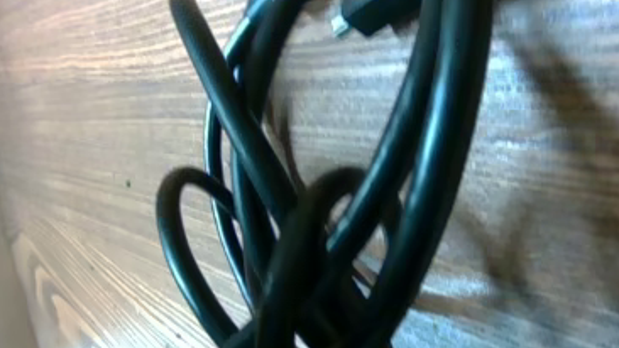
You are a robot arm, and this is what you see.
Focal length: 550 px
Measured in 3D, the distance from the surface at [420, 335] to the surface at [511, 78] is 74 mm.
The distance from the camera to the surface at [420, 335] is 147 mm.
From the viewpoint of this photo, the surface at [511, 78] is 112 mm away.
